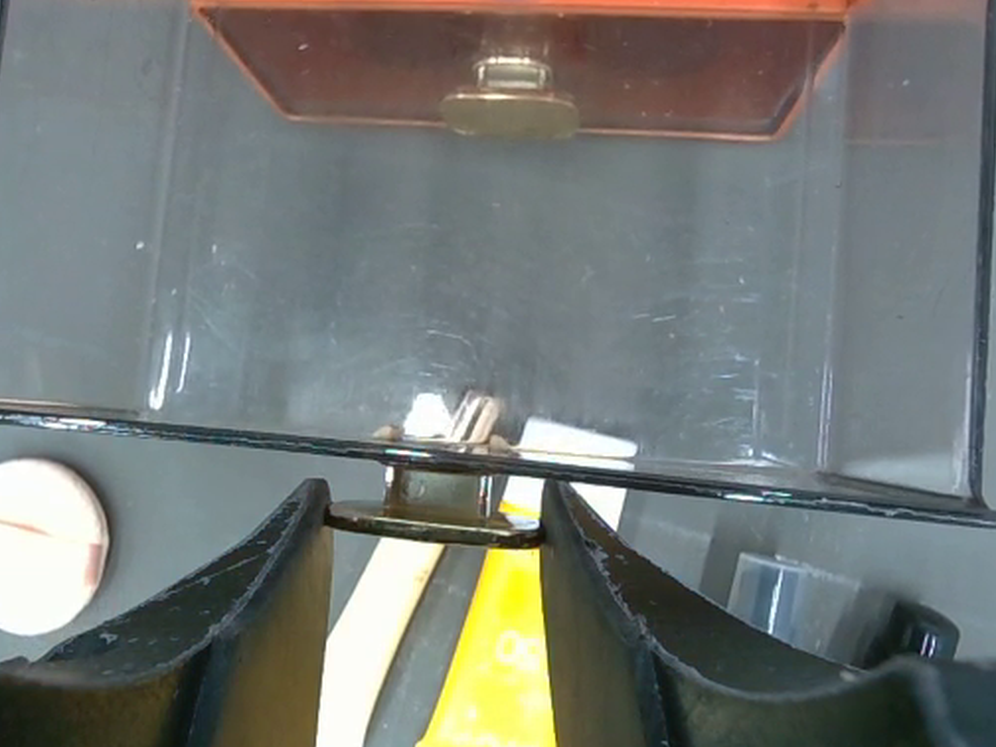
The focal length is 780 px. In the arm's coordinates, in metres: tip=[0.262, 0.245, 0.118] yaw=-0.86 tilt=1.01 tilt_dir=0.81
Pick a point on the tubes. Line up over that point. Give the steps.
Tubes: at (500, 692)
Spot straight below the gripper: (441, 496)
Error right in the picture ~ 0.004 m
Error up in the picture ~ -0.059 m
Picture right, in the arm's axes = (cos(yaw), sin(yaw)) = (cos(-0.86), sin(-0.86)) = (0.652, -0.758)
Picture up, in the arm's axes = (-sin(yaw), cos(yaw)) = (0.758, 0.652)
Move = error right * picture right + error up * picture up = 0.004 * (0.652, -0.758) + (-0.059) * (0.758, 0.652) = (-0.042, -0.042) m
Target = tip + move = (0.262, 0.245) + (-0.042, -0.042) = (0.220, 0.203) m
Distance to move = sqrt((-0.042)**2 + (-0.042)**2) = 0.059 m
Lined up before moving (within 0.02 m)? 0.059 >= 0.02, so no
